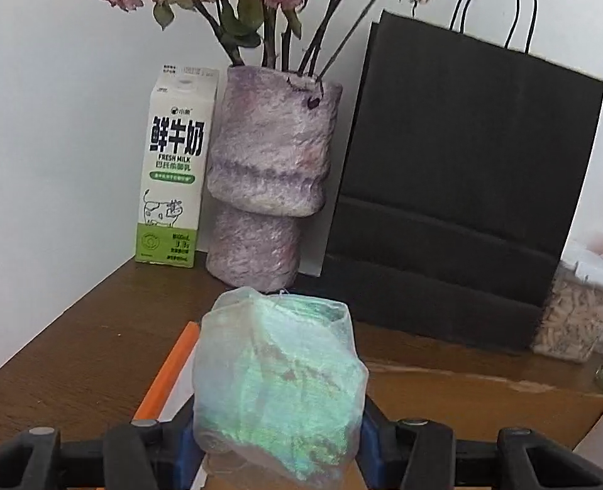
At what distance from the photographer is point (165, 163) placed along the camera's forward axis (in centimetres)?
50.7

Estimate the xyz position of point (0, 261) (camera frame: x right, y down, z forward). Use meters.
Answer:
(-0.519, 0.019, 0.695)

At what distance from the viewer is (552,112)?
1.397ft

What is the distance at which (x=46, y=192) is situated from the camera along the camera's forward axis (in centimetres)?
64.5

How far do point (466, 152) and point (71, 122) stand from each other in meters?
0.528

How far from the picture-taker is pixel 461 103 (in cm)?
44.7

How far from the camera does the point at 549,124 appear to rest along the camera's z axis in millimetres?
429

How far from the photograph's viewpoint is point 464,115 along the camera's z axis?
44.9 centimetres

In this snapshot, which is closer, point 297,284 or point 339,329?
point 339,329

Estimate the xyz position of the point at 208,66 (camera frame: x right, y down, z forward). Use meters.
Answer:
(-0.117, -0.230, 0.565)

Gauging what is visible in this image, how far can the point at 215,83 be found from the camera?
50.6 centimetres

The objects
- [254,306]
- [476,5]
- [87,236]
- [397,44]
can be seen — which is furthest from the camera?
[87,236]

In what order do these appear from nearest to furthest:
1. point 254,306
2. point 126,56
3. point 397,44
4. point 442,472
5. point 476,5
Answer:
point 442,472 < point 254,306 < point 397,44 < point 476,5 < point 126,56

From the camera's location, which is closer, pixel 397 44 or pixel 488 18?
pixel 397 44

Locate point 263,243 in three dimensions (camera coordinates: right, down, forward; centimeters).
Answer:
(-4.2, -0.2, 51.3)

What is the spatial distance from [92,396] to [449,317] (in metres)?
0.373

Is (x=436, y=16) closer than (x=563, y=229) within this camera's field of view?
No

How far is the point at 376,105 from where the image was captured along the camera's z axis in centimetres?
45.6

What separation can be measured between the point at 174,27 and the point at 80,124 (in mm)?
195

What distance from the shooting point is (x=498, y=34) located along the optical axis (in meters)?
0.491

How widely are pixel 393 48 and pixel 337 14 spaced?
0.359ft

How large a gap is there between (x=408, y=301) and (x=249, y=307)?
1.308 feet

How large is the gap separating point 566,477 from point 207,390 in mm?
89
